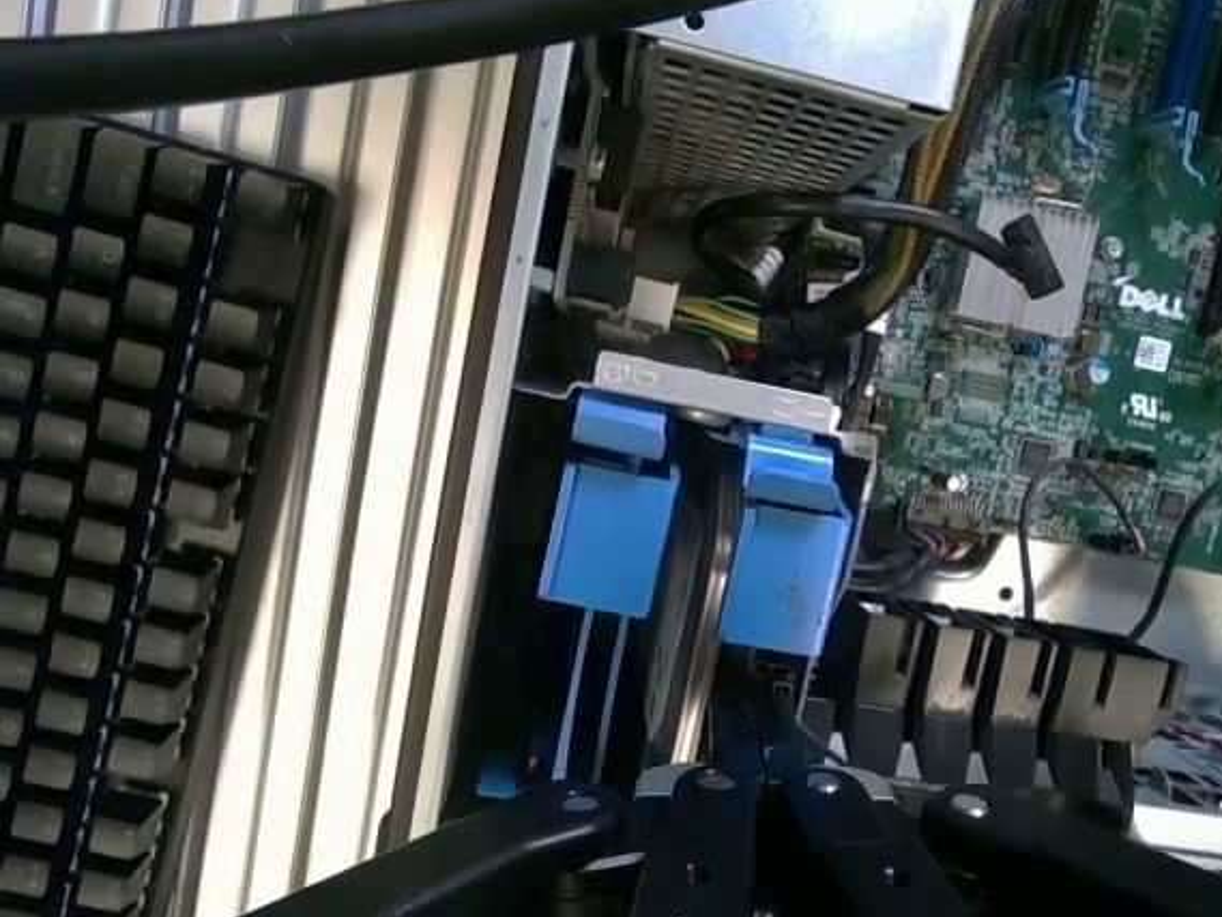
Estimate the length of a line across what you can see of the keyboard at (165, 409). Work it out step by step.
Actual span ≈ 23.4 cm
Endpoints: (165, 140), (165, 840)
Apparent span = 840 - 140 = 700 px
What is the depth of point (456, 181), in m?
0.291
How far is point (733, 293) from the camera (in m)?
0.286
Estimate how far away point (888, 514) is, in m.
0.306
